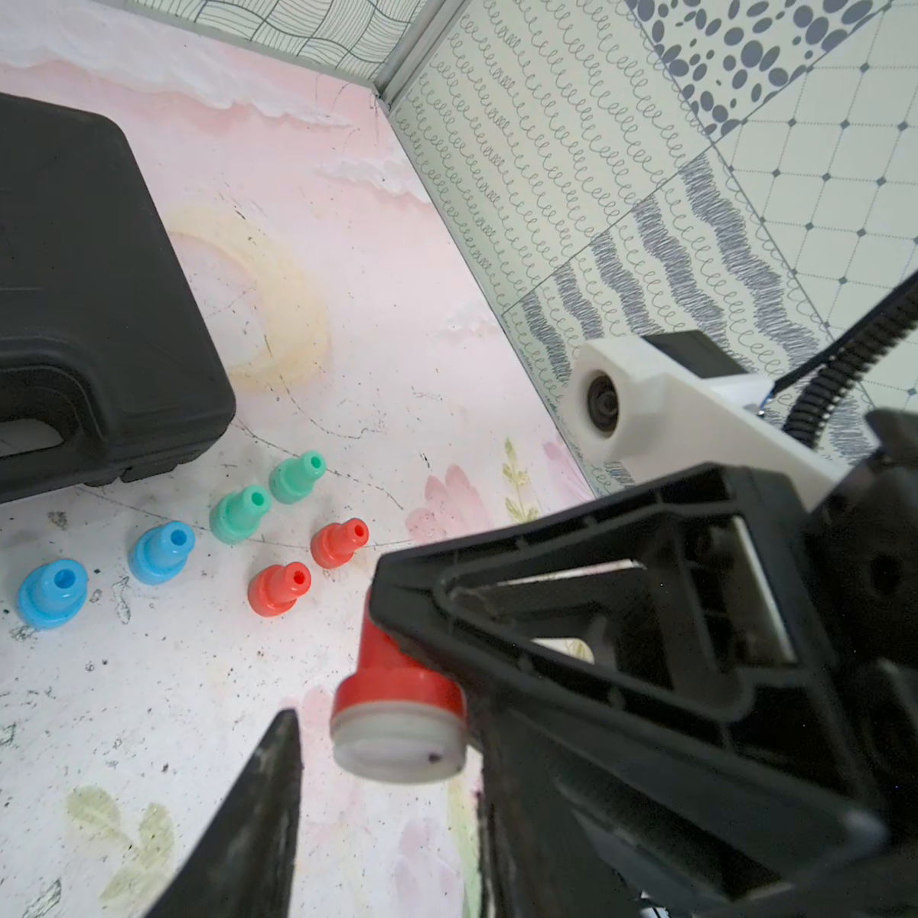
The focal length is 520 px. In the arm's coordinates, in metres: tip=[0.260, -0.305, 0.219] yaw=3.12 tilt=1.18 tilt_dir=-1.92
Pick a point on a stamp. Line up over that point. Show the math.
Stamp: pixel (400, 716)
Spot straight below the gripper: (393, 738)
Error right in the image ≈ -0.001 m
Error up in the image ≈ 0.003 m
Image right, in the arm's axes = (cos(yaw), sin(yaw)) = (cos(3.12), sin(3.12)) = (-1.000, 0.022)
Image up, in the arm's axes = (-sin(yaw), cos(yaw)) = (-0.022, -1.000)
Move = error right × image right + error up × image up = -0.001 × (-1.000, 0.022) + 0.003 × (-0.022, -1.000) = (0.001, -0.003) m
Goal = tip + move = (0.260, -0.305) + (0.001, -0.003) = (0.261, -0.308) m
Length of the move = √(0.001² + (-0.003)²) = 0.003 m
Lined up before moving (within 0.02 m)? 0.003 < 0.02, so yes
